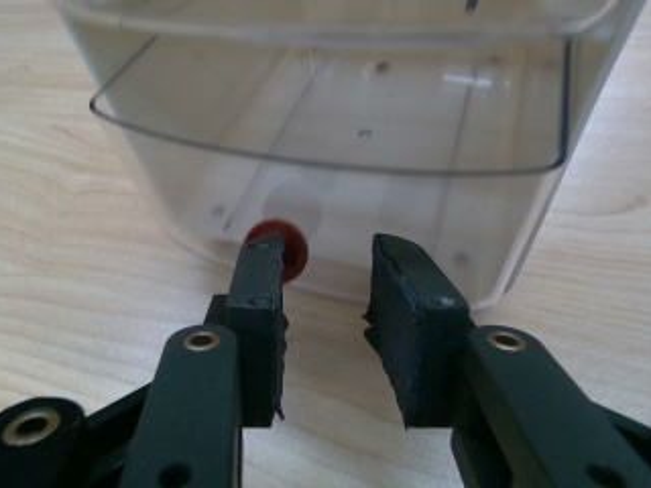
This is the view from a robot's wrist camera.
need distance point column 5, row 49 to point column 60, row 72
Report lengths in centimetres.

That's roughly 8.0 centimetres.

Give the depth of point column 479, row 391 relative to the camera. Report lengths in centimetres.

The camera is 6.8 centimetres from point column 479, row 391.

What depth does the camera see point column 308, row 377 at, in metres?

About 0.153 metres from the camera.

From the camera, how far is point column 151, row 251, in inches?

The camera is 7.6 inches from point column 151, row 251.

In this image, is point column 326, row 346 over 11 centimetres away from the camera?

Yep

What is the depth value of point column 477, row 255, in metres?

0.175 metres from the camera.

